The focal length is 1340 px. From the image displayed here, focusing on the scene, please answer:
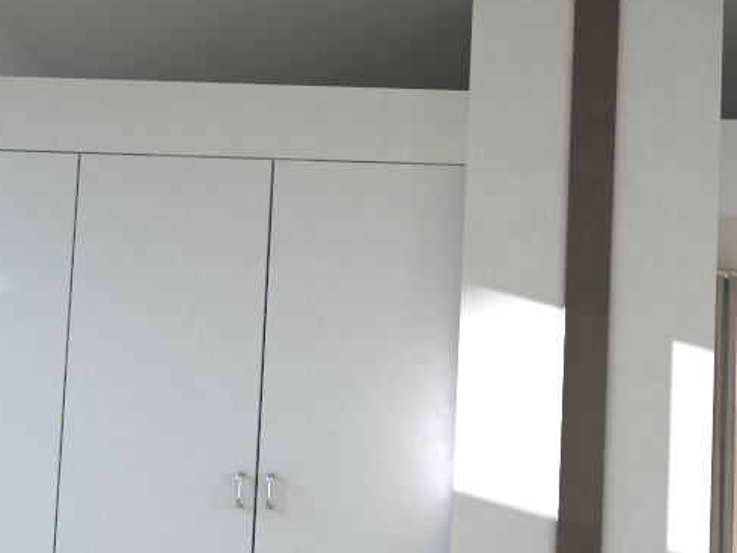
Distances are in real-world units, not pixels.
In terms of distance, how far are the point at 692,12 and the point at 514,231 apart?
91 centimetres

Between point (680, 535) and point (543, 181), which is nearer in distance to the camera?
point (680, 535)

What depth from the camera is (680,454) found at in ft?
13.3

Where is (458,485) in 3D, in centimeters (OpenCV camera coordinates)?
(28, 64, 411)

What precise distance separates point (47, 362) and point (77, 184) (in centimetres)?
60

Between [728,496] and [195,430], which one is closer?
[195,430]

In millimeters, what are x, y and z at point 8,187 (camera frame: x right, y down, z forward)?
(-1179, -276, 4666)

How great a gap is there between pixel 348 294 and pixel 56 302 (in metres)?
0.96

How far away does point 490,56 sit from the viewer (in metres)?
4.42

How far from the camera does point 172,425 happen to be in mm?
4408

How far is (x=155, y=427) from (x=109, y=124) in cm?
102

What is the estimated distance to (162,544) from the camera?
14.2 feet

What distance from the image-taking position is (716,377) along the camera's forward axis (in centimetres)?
567

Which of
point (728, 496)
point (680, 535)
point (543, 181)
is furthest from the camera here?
point (728, 496)

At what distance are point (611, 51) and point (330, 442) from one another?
1.53 metres

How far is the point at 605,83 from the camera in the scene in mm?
4343

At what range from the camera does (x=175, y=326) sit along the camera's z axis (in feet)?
14.7

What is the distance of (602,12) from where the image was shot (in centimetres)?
440

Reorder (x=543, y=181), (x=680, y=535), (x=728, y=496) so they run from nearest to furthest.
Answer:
(x=680, y=535)
(x=543, y=181)
(x=728, y=496)

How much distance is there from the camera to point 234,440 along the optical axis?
14.4 ft

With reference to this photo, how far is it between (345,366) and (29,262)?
1.10m

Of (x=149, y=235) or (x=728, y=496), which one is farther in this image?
(x=728, y=496)

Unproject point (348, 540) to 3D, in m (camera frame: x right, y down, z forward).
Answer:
(-0.07, 0.84, 4.26)
